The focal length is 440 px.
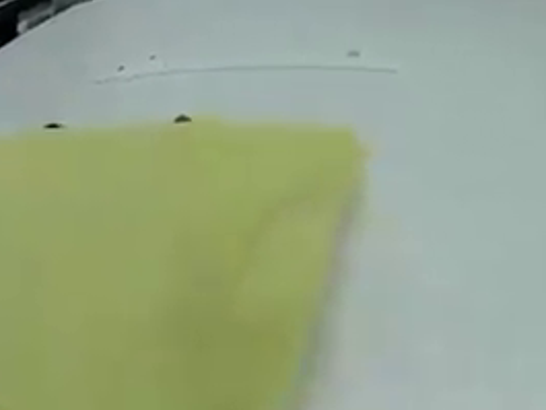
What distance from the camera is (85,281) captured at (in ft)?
0.580

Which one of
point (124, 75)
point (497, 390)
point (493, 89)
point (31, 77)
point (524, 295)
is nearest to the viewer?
point (497, 390)

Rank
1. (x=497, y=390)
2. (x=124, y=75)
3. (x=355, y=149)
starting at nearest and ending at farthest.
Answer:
(x=497, y=390) → (x=355, y=149) → (x=124, y=75)

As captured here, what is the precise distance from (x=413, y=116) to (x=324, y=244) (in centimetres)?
14.6

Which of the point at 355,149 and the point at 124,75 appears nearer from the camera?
the point at 355,149

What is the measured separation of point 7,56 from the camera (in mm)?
656

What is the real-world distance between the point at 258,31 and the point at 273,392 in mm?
416

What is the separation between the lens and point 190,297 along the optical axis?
0.162m

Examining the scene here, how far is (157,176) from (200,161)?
0.025 metres

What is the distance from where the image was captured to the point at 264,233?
0.182m

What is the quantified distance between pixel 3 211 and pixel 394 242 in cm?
22.4

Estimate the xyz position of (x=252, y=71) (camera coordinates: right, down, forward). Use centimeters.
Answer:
(-1.5, -11.6, 36.4)

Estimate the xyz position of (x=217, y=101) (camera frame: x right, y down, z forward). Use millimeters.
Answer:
(-40, -79, 321)

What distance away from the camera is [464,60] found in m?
0.360

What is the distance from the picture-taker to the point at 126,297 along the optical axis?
0.546 ft

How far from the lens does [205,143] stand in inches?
9.99

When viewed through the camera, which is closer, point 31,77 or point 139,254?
point 139,254

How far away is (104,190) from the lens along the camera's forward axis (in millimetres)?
231

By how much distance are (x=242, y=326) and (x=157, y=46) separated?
41.1 cm

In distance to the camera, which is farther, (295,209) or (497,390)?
(295,209)

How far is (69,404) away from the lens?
130mm

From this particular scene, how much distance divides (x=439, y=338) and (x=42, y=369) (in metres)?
0.153

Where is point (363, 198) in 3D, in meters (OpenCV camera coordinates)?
(0.045, -0.004, 0.215)
